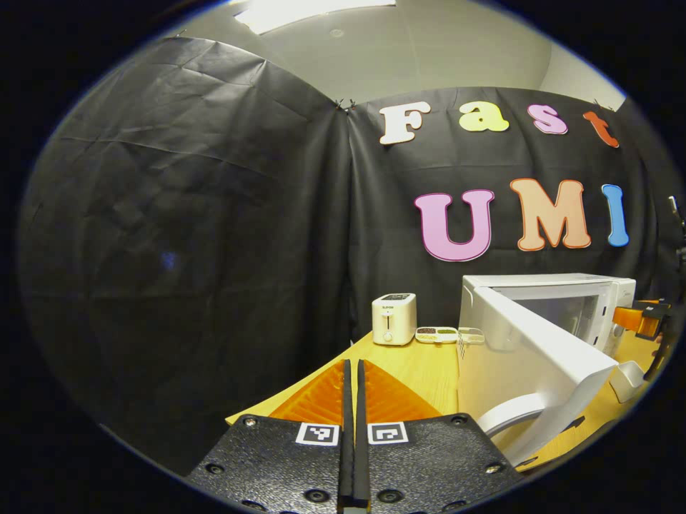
- If I drew a straight line from point column 354, row 144 to the white toaster at column 394, row 318, how long would it be?
(1) 2981 mm
(2) 1702 mm
(3) 972 mm
(4) 5222 mm
- (3)
- Which has the larger distance to the camera, point column 406, row 341 or point column 354, row 144?
(1) point column 354, row 144
(2) point column 406, row 341
- (1)
- From this vantage point, how far off is the white toaster at column 394, row 318?
(1) 335 mm
(2) 88 mm
(3) 655 mm
(4) 171 mm
- (3)
- Compare point column 211, row 254 with point column 476, row 218: which one is closer to the camera?
(1) point column 476, row 218
(2) point column 211, row 254
- (2)
- From the camera's point of view, is point column 532, row 248 or point column 168, row 238 farther away?
(1) point column 532, row 248
(2) point column 168, row 238
- (1)
